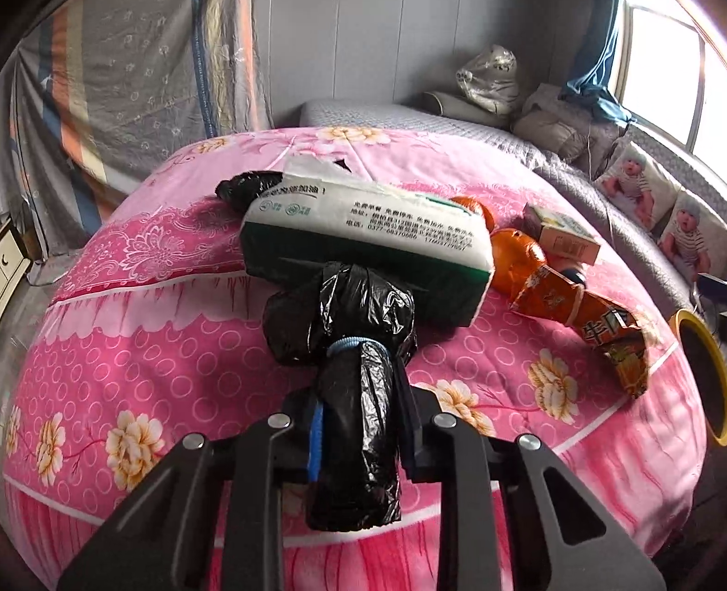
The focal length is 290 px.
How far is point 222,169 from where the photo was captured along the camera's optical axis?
0.332 metres

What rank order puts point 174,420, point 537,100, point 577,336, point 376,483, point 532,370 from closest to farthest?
1. point 376,483
2. point 174,420
3. point 532,370
4. point 577,336
5. point 537,100

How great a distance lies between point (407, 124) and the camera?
3.487ft

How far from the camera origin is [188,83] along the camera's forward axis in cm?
79.5

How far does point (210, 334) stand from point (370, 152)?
0.352 meters

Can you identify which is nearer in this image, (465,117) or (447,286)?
(447,286)

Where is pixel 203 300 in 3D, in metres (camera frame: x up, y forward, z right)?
(-0.003, 0.176, -0.111)

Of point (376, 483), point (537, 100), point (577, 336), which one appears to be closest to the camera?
point (376, 483)

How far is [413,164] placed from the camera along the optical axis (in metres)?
0.375

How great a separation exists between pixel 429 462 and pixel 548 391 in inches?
4.91

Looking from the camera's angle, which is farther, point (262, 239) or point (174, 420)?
point (262, 239)

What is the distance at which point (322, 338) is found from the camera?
0.115 m

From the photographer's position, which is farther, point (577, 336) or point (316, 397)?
point (577, 336)

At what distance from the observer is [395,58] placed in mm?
1332

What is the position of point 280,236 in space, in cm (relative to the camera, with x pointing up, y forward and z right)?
(3.5, 16.3, -4.9)

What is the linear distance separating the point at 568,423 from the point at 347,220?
0.593 ft

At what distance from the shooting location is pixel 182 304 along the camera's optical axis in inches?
6.77

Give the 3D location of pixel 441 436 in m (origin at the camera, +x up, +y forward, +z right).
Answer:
(-0.040, 0.072, 0.022)

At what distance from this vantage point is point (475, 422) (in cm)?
12.9

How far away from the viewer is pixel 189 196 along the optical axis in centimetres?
27.9

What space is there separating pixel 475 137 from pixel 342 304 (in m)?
1.349

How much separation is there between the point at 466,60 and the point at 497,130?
0.627 m

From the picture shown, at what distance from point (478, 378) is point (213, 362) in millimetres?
152
